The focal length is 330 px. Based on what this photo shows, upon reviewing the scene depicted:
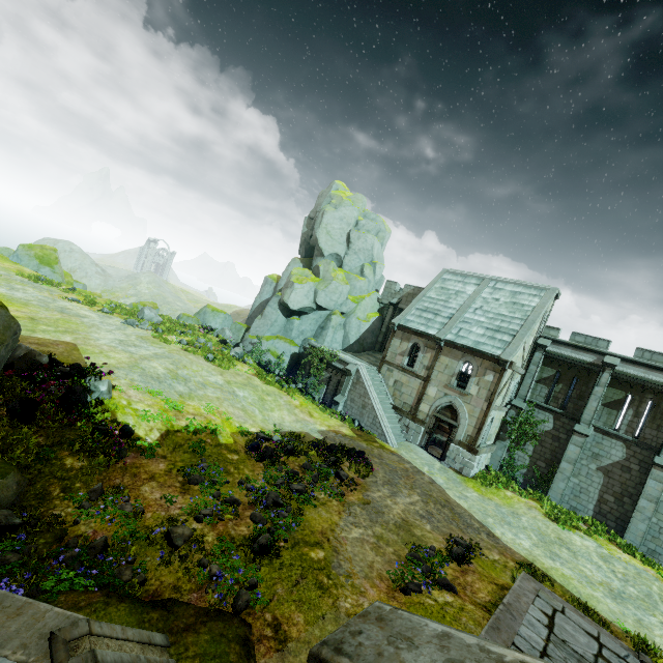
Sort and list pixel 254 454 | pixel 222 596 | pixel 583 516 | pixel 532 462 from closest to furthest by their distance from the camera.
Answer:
pixel 222 596
pixel 254 454
pixel 583 516
pixel 532 462

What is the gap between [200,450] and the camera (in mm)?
12023

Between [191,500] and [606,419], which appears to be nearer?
[191,500]

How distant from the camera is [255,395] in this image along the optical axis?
1947 centimetres

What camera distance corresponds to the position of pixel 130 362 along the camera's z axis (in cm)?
1555

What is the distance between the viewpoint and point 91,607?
5852 millimetres

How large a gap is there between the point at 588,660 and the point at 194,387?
16.3 meters

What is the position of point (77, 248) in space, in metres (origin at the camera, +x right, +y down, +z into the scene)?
(-48.67, -15.96, 63.44)

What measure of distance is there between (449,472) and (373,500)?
8.59m

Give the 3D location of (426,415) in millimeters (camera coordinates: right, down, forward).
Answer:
(6478, 5770, 22656)

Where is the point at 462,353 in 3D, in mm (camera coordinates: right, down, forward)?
(8660, 1472, 21906)

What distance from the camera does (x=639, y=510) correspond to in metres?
17.9

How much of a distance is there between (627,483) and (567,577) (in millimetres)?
9533

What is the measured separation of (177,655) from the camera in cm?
564

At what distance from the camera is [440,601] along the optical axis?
28.9 feet

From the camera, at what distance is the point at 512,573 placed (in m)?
11.6

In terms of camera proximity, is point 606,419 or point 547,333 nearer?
point 606,419

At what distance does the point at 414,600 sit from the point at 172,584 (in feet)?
19.7

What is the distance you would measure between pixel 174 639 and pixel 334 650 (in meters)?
6.50

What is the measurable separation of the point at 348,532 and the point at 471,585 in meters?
3.94

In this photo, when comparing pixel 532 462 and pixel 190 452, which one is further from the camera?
pixel 532 462

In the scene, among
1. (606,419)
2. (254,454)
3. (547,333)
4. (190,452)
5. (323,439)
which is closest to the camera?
(190,452)

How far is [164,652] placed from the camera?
555 centimetres
